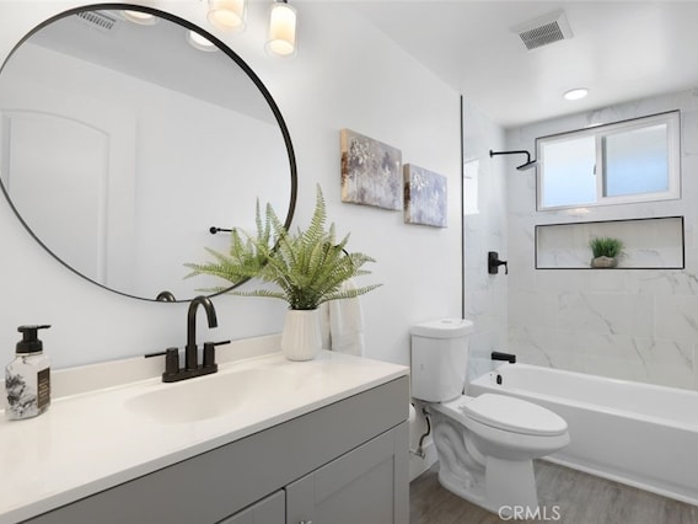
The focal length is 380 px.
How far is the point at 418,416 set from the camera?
2.18m

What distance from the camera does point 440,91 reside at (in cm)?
245

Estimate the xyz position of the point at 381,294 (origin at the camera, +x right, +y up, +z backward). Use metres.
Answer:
(0.17, -0.16, -1.93)

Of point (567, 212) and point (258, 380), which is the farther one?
point (567, 212)

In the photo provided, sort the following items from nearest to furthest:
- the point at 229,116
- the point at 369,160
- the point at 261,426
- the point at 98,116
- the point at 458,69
the point at 261,426
the point at 98,116
the point at 229,116
the point at 369,160
the point at 458,69

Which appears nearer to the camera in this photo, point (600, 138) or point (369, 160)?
point (369, 160)

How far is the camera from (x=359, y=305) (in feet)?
5.09

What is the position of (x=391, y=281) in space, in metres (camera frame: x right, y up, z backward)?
(0.22, -0.10, -2.00)

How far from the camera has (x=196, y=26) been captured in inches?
49.2

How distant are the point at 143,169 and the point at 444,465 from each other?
203 centimetres

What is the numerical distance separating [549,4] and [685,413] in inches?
98.9

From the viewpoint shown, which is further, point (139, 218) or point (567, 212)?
point (567, 212)

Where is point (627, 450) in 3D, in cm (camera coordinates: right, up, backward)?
(152, -103, -205)

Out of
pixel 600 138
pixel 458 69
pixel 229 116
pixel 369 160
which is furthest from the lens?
pixel 600 138

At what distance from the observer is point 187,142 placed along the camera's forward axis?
125cm

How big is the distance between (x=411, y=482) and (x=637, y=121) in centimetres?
295

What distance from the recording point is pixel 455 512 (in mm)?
1855

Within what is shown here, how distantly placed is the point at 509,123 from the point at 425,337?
223 centimetres

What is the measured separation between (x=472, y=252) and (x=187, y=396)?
2240 mm

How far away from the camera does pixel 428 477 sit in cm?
215

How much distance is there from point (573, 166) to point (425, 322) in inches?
79.8

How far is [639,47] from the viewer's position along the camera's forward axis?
2069 millimetres

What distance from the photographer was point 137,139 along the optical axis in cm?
114
